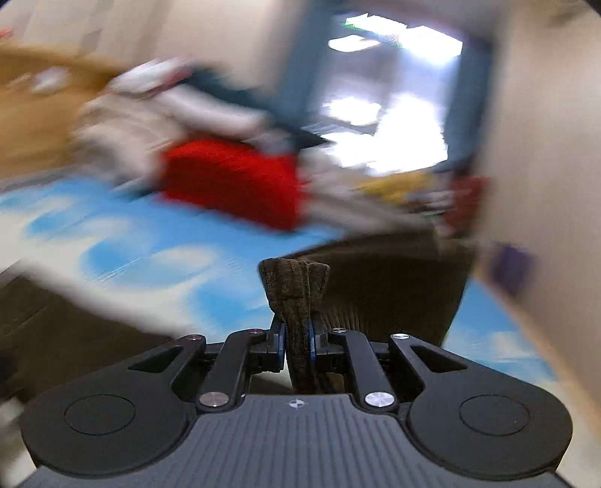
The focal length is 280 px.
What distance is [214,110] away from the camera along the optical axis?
40.35 inches

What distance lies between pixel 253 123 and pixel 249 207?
1.099 feet

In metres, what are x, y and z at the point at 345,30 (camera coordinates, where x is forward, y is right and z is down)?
(1.788, 0.386, -1.867)

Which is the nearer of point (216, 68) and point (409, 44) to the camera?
point (216, 68)

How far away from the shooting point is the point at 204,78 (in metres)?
1.076

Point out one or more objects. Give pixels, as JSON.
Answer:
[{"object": "pants", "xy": [296, 293]}]

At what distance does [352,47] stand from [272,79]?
868 mm

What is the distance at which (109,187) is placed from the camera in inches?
39.99

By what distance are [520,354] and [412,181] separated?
3.992 feet

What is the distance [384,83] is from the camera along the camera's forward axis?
1941 millimetres

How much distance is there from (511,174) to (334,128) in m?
1.445

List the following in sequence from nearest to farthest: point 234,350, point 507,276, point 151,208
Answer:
point 234,350
point 151,208
point 507,276

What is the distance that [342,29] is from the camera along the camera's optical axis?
1772mm

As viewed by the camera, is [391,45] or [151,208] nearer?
[151,208]

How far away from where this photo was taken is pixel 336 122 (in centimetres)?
214.3

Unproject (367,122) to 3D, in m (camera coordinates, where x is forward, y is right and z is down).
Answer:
(2.089, 0.567, -1.079)

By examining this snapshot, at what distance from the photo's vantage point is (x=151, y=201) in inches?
38.54

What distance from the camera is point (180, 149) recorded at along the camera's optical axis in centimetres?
97.9
